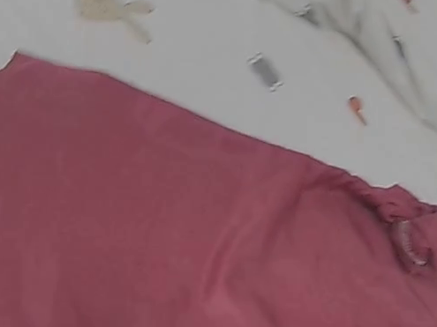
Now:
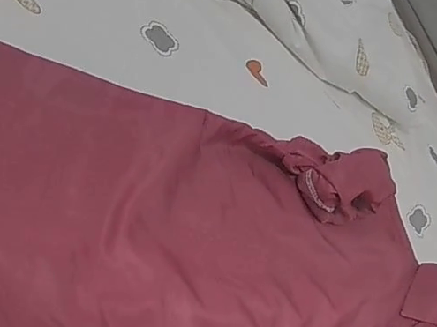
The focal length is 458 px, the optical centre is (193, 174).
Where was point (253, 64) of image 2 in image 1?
[355, 101]
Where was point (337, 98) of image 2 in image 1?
[434, 140]
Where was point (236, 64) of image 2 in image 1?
[338, 101]
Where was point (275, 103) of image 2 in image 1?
[373, 144]
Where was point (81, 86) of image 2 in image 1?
[190, 126]
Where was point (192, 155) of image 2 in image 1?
[292, 201]
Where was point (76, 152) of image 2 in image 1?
[182, 195]
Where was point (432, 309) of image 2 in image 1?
out of view
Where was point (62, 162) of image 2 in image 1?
[168, 206]
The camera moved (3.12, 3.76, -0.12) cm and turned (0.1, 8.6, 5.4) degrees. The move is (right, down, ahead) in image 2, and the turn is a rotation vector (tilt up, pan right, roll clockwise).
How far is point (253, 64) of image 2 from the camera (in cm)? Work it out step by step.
In image 1: (355, 101)
Lens distortion: too large to triangulate
Depth ~ 58.9 cm
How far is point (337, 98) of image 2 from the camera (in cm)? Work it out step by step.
In image 1: (434, 140)
Lens distortion: too large to triangulate
Depth ~ 68.8 cm
